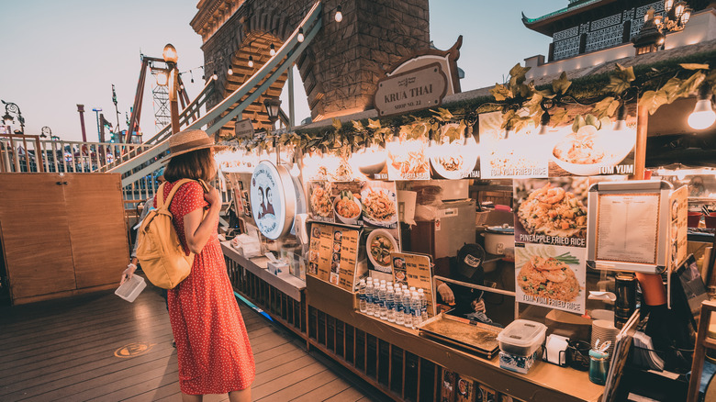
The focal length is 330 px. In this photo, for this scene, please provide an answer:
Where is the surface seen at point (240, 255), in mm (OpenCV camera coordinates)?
(-2035, 950, 5660)

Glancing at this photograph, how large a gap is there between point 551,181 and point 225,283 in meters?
2.50

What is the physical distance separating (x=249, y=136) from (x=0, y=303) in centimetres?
583

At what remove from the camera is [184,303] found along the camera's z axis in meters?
2.46

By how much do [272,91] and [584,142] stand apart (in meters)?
10.1

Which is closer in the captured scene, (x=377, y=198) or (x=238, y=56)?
(x=377, y=198)

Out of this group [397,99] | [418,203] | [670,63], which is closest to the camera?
[670,63]

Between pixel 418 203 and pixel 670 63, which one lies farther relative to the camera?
pixel 418 203

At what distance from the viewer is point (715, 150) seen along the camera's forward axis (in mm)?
1765

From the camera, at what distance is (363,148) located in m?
3.21

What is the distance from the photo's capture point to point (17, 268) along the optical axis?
5.98 m

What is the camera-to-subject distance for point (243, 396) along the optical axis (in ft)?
8.42

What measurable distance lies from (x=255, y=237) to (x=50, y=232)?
13.5ft

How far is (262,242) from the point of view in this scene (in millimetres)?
5473

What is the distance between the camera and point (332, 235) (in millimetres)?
3645

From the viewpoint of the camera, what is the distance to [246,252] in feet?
17.8

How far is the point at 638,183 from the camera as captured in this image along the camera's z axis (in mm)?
1646

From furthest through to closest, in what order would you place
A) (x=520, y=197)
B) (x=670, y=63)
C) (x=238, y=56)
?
(x=238, y=56) > (x=520, y=197) > (x=670, y=63)

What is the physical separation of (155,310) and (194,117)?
32.0ft

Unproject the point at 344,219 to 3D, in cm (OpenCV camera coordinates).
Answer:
(-14, 20, 354)

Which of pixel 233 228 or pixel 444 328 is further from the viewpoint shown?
pixel 233 228

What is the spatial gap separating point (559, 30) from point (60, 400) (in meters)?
26.5

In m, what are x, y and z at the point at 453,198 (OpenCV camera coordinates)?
(1.11, -0.03, 3.80)
